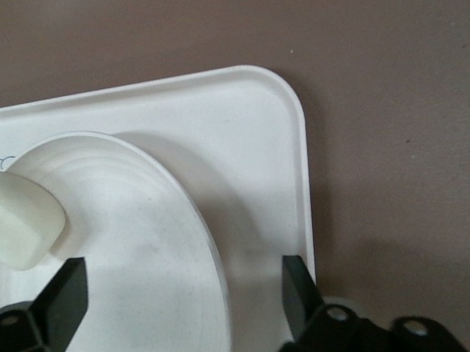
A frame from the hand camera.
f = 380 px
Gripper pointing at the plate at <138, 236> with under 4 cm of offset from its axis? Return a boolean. True
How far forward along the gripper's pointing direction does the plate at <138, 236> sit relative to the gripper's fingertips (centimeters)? Close to 5.0 cm.
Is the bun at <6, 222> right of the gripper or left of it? Should be left.
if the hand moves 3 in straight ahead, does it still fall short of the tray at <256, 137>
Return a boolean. False
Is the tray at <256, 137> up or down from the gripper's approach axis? Go up.
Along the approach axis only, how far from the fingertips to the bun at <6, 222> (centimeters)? About 4.5 cm, forward only.
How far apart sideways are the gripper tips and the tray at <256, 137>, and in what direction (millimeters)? I'd say 36 mm to the right.
